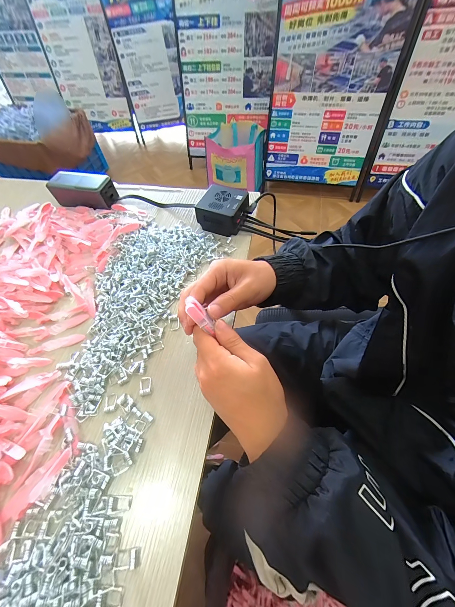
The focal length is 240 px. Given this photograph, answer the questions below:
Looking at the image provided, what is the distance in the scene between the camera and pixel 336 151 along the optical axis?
142.9 centimetres

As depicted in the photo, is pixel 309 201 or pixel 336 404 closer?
pixel 336 404

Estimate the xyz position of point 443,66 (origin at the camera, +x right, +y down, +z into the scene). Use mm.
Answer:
(1122, -1233, 1257)

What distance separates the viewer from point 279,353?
0.49 m

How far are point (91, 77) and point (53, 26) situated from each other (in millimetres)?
296

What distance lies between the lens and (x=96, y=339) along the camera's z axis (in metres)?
0.35

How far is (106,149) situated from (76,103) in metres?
0.33

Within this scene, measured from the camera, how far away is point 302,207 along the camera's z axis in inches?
61.91

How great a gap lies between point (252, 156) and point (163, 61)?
3.265 feet

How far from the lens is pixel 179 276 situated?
0.40 meters

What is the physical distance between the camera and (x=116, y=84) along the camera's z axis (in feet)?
5.77

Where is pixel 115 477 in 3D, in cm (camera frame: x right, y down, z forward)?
(-12.3, 19.1, 26.5)

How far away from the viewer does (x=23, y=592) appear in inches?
8.75

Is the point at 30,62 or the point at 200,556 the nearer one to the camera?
the point at 200,556

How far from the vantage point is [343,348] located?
18.49 inches

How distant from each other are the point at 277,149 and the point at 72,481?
1.68 metres

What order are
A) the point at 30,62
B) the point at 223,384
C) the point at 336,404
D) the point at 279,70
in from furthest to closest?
the point at 30,62 → the point at 279,70 → the point at 336,404 → the point at 223,384

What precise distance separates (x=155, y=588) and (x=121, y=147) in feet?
8.79

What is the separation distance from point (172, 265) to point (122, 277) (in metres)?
0.08

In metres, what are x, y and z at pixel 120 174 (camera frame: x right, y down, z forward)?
(-0.789, -0.952, 1.781)

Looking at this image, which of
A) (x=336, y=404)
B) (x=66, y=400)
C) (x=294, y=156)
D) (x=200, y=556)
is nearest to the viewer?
(x=66, y=400)

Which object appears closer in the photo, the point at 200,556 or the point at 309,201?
the point at 200,556

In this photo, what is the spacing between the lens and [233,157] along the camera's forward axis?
4.614 feet
